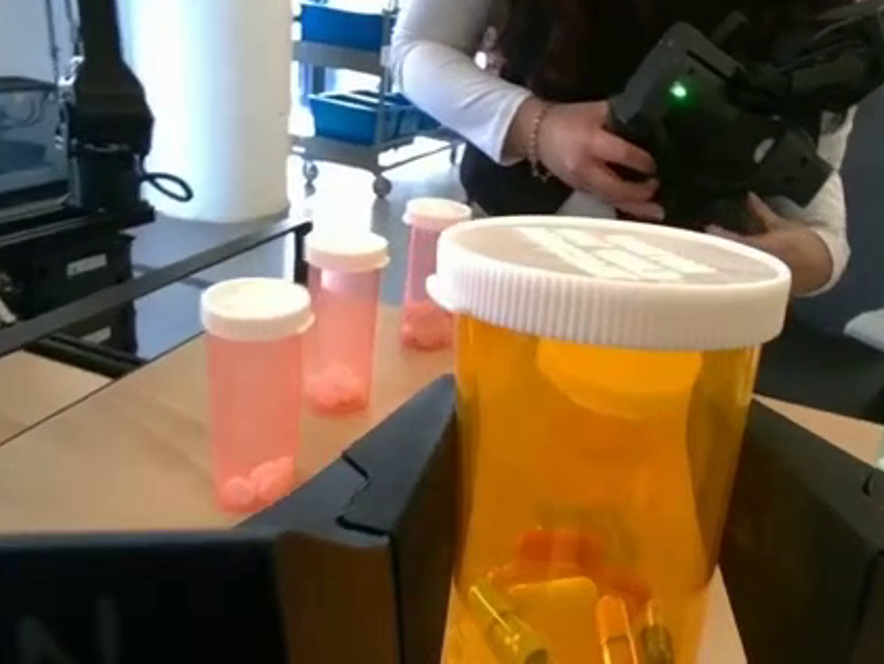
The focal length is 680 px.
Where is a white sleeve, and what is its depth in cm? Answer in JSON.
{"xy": [462, 95], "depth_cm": 55.1}
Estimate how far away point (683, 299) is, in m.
0.073
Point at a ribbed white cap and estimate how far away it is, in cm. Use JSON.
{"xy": [574, 278], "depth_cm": 7.3}
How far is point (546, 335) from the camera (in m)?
0.076
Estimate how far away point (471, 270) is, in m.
0.080
